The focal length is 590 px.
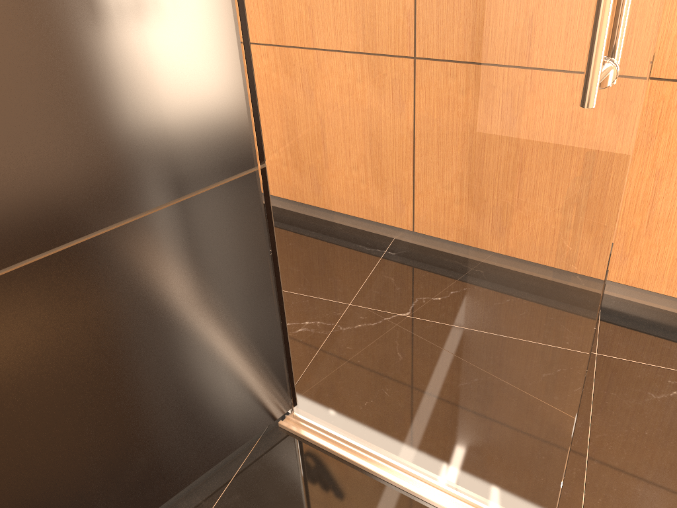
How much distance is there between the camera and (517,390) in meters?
1.38

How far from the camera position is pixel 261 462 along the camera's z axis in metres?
1.87

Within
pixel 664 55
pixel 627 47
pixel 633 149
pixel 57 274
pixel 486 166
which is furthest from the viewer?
pixel 664 55

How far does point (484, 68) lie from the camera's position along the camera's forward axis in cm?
107

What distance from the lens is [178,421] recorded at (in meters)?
1.63

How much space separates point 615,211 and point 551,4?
0.38 m

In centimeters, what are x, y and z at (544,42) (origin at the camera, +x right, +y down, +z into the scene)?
(35, -36, 99)

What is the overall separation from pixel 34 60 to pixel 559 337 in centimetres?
117

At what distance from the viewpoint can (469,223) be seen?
124 cm

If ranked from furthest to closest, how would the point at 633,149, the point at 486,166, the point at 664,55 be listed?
1. the point at 664,55
2. the point at 486,166
3. the point at 633,149

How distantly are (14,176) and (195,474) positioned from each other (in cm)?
105

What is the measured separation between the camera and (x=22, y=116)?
109 cm

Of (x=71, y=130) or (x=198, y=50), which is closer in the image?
(x=71, y=130)

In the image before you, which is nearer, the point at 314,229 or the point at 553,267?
the point at 553,267

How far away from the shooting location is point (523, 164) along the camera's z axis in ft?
3.64

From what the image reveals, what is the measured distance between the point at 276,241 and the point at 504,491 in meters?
0.91

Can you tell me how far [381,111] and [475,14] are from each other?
279mm

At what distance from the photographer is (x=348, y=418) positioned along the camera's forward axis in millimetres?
1819

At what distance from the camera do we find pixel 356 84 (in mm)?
1237

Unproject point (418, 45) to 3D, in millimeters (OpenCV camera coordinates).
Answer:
(153, -397, 1117)

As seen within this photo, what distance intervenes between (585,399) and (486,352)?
33.7 inches

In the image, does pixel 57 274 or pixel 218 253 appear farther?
pixel 218 253

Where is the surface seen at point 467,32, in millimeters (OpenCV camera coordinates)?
(232, -398, 1053)
